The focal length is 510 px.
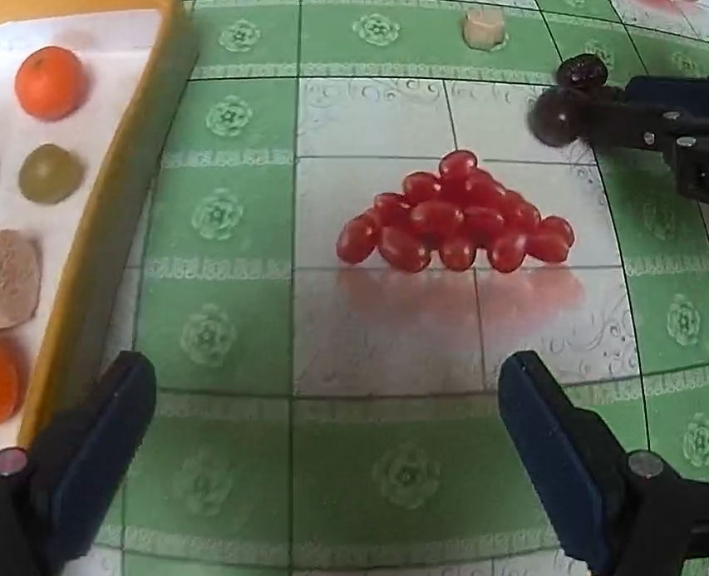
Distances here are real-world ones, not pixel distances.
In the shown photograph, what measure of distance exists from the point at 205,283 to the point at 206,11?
151 mm

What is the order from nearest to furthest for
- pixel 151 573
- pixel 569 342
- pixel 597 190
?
1. pixel 151 573
2. pixel 569 342
3. pixel 597 190

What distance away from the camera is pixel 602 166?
8.20 inches

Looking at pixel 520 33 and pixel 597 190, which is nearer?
pixel 597 190

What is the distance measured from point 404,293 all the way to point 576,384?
0.244ft

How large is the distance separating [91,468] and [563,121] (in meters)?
0.206

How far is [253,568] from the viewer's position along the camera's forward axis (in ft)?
0.490

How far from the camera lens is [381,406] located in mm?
171

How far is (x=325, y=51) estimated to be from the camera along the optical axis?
0.223 m

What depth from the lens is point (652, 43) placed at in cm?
24.3

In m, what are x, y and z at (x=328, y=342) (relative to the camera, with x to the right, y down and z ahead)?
(-0.009, 0.019, 0.178)

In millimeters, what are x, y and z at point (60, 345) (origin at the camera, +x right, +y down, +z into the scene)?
(-83, 19, 127)

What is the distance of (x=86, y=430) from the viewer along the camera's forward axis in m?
0.082

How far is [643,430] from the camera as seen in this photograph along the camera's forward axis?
171mm

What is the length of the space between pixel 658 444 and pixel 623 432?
0.060ft

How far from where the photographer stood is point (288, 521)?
0.156m

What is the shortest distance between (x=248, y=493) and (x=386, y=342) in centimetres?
7.1

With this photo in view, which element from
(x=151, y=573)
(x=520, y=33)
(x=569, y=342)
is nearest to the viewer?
(x=151, y=573)

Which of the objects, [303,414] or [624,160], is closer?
[303,414]

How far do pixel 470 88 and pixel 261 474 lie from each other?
0.606ft

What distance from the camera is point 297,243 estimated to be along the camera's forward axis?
18.9 cm

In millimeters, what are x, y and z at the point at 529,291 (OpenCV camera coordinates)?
(67, 2, 187)

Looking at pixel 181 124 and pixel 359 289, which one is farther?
pixel 181 124
